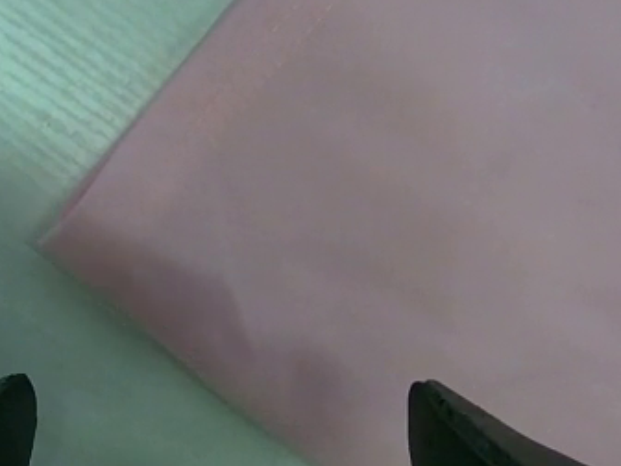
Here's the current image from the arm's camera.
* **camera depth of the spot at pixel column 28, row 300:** 15.7 cm
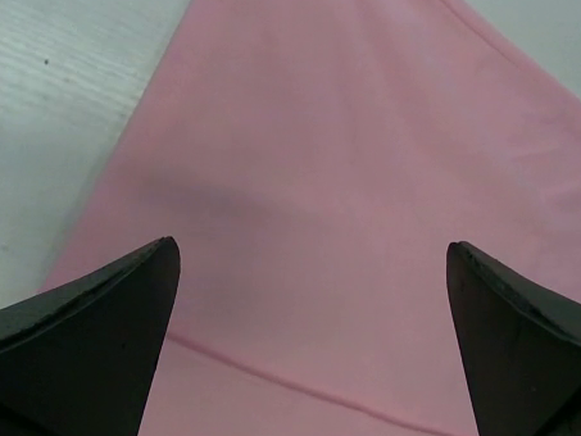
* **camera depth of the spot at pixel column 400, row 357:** 32.3 cm
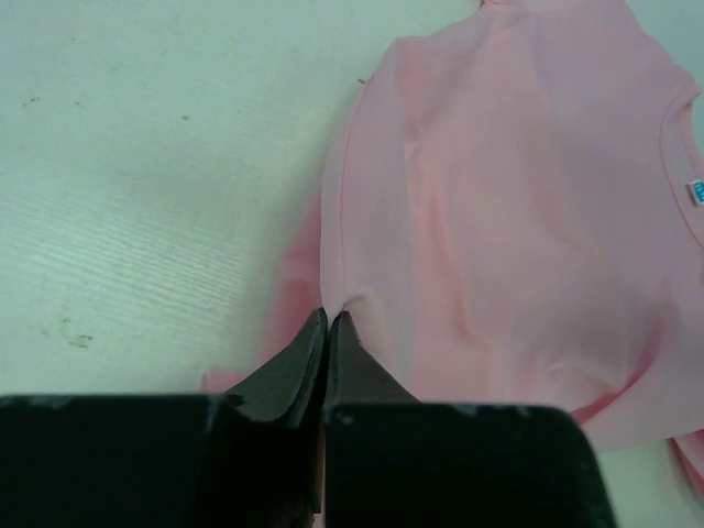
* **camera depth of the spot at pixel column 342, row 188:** 22.8 cm
